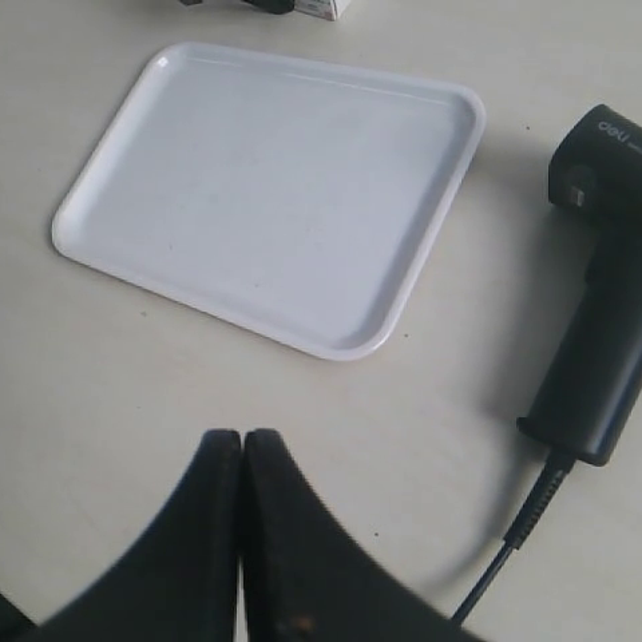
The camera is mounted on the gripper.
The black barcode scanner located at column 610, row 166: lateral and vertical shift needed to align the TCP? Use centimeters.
right 17 cm; up 2 cm
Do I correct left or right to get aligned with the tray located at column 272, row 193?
right
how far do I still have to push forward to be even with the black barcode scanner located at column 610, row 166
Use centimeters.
approximately 20 cm
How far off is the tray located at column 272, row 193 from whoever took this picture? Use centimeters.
approximately 44 cm
